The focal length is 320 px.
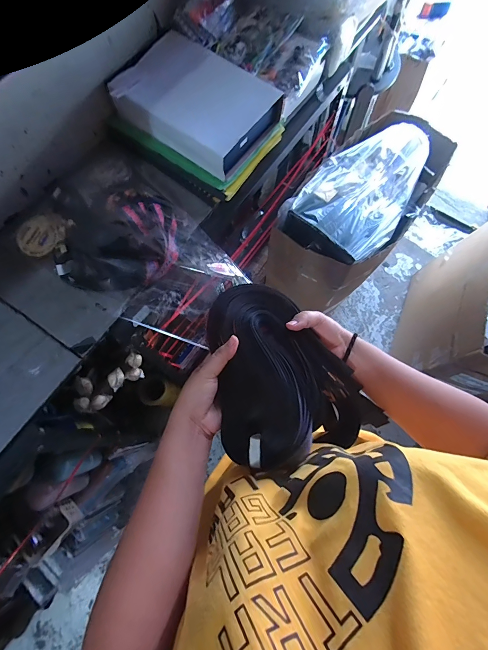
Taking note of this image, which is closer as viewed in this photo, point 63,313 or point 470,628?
point 470,628

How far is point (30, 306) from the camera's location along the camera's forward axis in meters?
0.584

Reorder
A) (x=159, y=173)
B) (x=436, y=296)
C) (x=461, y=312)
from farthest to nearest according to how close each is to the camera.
(x=436, y=296) → (x=461, y=312) → (x=159, y=173)

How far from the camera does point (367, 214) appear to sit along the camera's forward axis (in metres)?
0.853

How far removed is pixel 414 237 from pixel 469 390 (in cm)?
86.5

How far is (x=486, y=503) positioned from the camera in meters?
0.204

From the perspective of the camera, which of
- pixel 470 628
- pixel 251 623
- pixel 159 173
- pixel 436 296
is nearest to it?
pixel 470 628

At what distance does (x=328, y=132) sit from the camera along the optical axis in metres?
1.002

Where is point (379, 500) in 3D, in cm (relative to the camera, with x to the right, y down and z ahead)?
(9.4, 12.2, 21.9)

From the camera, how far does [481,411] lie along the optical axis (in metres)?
0.379

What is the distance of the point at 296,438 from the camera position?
0.347m

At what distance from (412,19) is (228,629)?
2388mm

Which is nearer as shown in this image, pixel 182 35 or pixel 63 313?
pixel 63 313

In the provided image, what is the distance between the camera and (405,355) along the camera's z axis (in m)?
1.170

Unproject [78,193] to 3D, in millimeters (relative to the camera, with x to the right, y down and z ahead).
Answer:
(-339, -271, 651)

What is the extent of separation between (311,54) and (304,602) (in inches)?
36.29

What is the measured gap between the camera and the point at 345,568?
199mm

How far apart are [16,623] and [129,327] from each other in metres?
1.227

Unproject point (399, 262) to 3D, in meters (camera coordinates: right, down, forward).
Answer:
(0.739, -0.298, 1.505)

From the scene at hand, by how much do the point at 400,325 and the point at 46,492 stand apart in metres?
1.352

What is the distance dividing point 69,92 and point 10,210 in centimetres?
25.7

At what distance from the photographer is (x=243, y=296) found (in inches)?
17.07

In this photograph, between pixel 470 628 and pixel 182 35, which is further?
pixel 182 35
